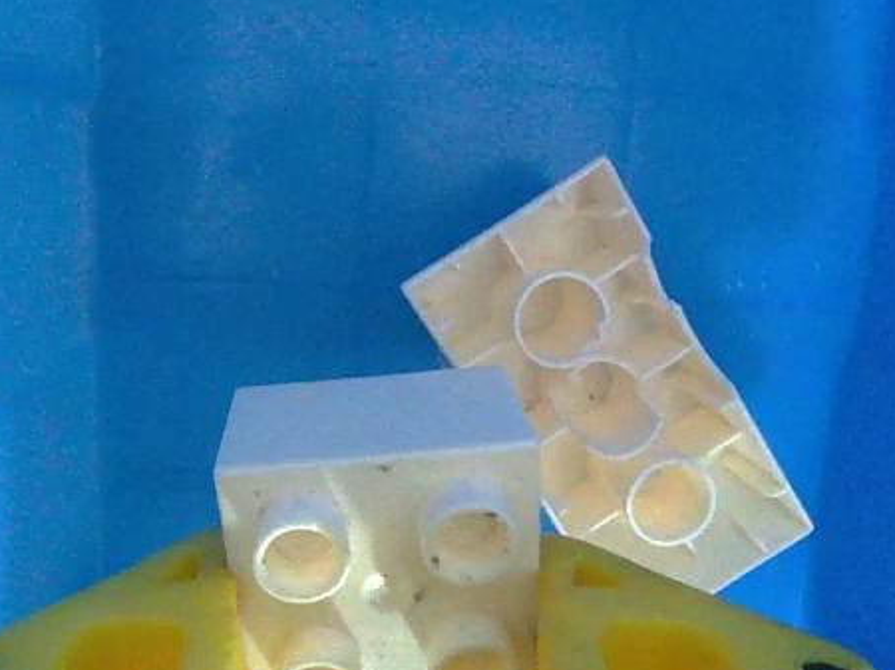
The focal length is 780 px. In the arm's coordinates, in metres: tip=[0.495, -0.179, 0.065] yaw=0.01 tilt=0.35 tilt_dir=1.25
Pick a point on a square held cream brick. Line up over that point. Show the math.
Square held cream brick: pixel (376, 525)
Where the gripper would land: (391, 584)
Error right in the image: about -0.004 m
Error up in the image: about 0.016 m
Image right, in the arm's axes = (cos(yaw), sin(yaw)) = (cos(0.01), sin(0.01)) = (1.000, 0.010)
Image up, in the arm's axes = (-sin(yaw), cos(yaw)) = (-0.010, 1.000)
Move = error right * image right + error up * image up = -0.004 * (1.000, 0.010) + 0.016 * (-0.010, 1.000) = (-0.004, 0.016) m
Goal = tip + move = (0.495, -0.179) + (-0.004, 0.016) = (0.491, -0.163) m
Length of the move = sqrt((-0.004)^2 + 0.016^2) = 0.016 m
Lined up to begin with (within 0.02 m)? 0.016 < 0.02, so yes
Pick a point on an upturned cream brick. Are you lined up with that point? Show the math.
Upturned cream brick: pixel (605, 406)
Where the gripper would land: (391, 584)
Error right in the image: about 0.032 m
Error up in the image: about 0.017 m
Image right, in the arm's axes = (cos(yaw), sin(yaw)) = (cos(0.01), sin(0.01)) = (1.000, 0.010)
Image up, in the arm's axes = (-sin(yaw), cos(yaw)) = (-0.010, 1.000)
Move = error right * image right + error up * image up = 0.032 * (1.000, 0.010) + 0.017 * (-0.010, 1.000) = (0.032, 0.017) m
Goal = tip + move = (0.495, -0.179) + (0.032, 0.017) = (0.527, -0.162) m
Length of the move = sqrt(0.032^2 + 0.017^2) = 0.036 m
Lined up (within 0.02 m)? 0.036 >= 0.02, so no
